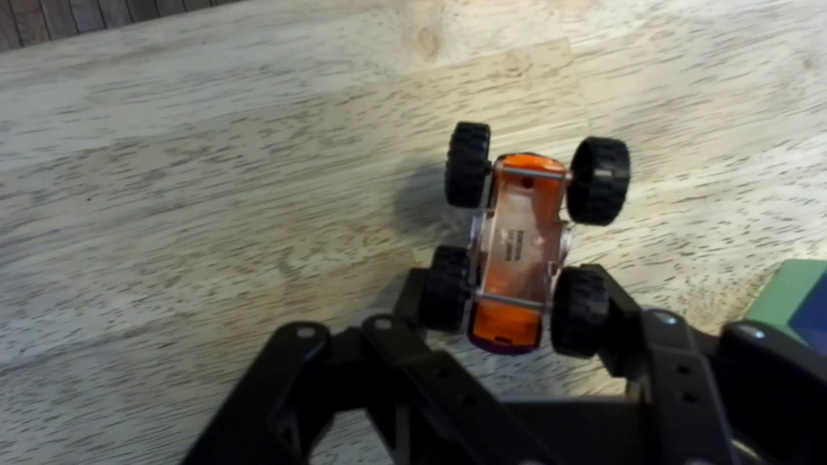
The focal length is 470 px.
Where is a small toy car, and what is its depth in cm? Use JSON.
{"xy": [492, 279], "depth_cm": 14.7}
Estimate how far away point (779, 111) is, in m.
0.194
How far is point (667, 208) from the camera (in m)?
0.190
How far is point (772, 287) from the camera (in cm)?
19.0
